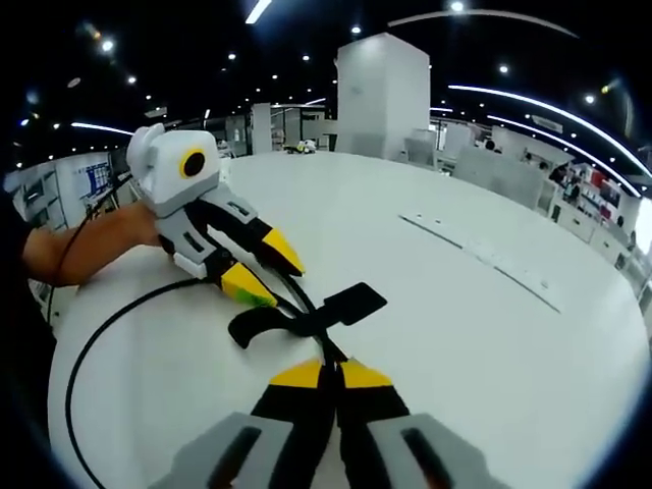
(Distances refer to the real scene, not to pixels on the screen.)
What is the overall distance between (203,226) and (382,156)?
267.3 centimetres

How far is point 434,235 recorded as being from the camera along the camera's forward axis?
0.277 metres

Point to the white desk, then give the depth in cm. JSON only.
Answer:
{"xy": [489, 336], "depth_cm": 13.0}

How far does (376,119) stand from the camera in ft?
7.368

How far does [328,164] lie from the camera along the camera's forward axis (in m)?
0.806

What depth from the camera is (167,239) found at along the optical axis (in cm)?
14.3

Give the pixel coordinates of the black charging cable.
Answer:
[306, 306]

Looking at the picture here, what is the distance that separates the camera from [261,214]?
1.143ft

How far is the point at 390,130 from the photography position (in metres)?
2.242

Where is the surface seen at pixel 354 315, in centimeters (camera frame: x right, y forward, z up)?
(2.0, 16.2, -4.5)

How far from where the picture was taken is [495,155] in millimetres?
623

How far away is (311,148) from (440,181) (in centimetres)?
91.0

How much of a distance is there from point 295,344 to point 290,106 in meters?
6.996

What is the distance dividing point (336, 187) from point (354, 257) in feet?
0.959

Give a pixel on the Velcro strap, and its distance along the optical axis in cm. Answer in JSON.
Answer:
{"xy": [351, 304], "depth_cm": 17.3}

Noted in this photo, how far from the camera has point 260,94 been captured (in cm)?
443.7

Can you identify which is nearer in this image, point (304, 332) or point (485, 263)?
point (304, 332)

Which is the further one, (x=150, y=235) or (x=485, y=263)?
(x=485, y=263)

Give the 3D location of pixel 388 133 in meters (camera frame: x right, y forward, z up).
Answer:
(0.742, 2.249, 1.534)

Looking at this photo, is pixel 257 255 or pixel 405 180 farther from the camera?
pixel 405 180
